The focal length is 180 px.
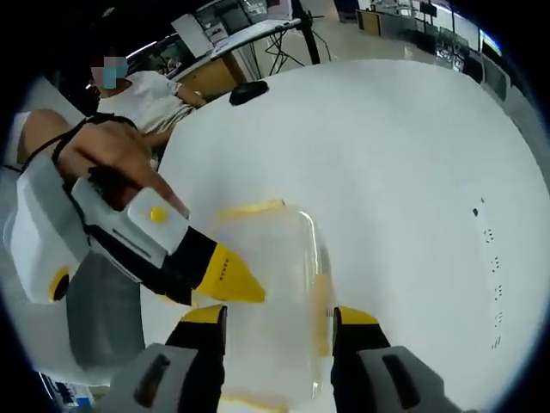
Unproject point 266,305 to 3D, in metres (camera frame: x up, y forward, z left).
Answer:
(-0.098, 0.192, 0.011)

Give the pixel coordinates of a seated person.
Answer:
(150, 98)

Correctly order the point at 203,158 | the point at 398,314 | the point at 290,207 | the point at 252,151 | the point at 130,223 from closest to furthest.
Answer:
the point at 130,223
the point at 398,314
the point at 290,207
the point at 252,151
the point at 203,158

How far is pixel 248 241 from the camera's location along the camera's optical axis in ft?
0.751

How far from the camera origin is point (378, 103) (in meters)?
0.245

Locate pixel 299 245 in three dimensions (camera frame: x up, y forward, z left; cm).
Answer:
(-3.0, 20.6, -2.7)

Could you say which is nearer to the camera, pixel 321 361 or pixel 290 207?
pixel 321 361

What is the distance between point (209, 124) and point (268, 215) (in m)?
0.316

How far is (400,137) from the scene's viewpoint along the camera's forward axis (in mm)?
210

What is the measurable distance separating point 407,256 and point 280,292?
15.0cm

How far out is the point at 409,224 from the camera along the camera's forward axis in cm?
17.0

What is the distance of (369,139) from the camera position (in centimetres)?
22.5

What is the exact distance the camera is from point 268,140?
0.931 ft

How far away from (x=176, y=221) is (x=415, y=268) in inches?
8.62

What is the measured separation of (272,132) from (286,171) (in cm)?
9.7

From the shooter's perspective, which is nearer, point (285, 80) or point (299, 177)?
point (299, 177)

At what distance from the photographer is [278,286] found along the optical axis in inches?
7.73

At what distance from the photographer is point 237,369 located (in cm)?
16.9
